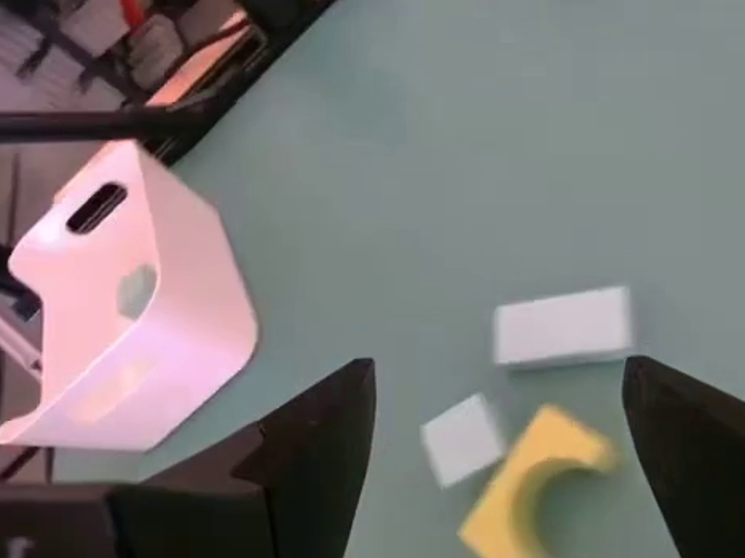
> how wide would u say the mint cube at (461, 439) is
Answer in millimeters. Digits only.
32
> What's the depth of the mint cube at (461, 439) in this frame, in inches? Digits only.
8
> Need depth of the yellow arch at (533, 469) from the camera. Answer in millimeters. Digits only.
198
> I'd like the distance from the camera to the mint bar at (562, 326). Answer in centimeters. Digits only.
23
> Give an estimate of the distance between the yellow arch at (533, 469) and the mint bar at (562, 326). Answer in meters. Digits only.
0.06
